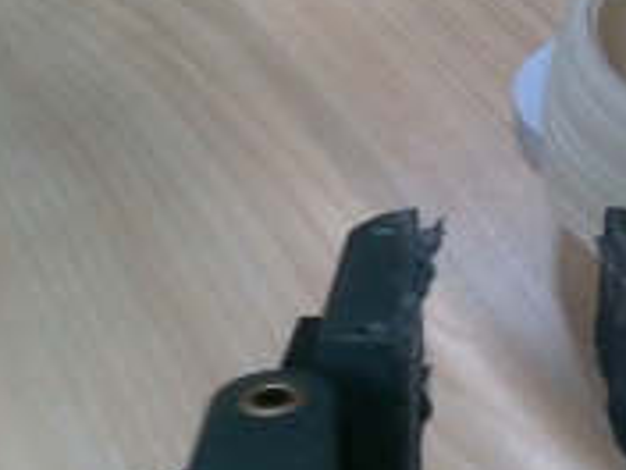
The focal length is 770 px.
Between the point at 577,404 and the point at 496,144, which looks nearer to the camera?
the point at 577,404

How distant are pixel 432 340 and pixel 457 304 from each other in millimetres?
11

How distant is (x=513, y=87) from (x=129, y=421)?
12.6 cm

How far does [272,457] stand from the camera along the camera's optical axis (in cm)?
6.8

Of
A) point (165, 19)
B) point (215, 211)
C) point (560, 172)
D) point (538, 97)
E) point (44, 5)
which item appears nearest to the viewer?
point (560, 172)

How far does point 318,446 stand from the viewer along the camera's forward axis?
6.9cm

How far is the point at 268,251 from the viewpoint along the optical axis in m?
0.204

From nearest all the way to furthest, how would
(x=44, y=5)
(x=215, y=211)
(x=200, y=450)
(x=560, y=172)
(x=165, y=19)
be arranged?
(x=200, y=450)
(x=560, y=172)
(x=215, y=211)
(x=165, y=19)
(x=44, y=5)

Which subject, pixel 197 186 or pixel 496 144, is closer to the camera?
pixel 496 144

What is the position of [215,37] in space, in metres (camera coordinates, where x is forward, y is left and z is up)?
(0.264, 0.031, 0.065)

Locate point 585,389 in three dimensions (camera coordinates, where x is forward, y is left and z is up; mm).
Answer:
(157, -58, -33)

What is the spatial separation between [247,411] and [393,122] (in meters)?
0.154

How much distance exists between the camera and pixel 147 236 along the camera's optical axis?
220mm

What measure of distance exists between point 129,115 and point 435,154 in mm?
100

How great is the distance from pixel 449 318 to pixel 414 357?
95mm

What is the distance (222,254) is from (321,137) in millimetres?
45

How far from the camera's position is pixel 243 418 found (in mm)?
74

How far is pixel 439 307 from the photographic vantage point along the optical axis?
0.179 m

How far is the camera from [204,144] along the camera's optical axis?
0.772 ft

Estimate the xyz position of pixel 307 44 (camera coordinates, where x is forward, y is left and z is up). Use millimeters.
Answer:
(249, 0, 61)

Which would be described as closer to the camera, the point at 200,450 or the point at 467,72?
the point at 200,450

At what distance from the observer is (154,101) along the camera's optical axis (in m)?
0.253

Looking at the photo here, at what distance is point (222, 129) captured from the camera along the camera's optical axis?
0.777ft
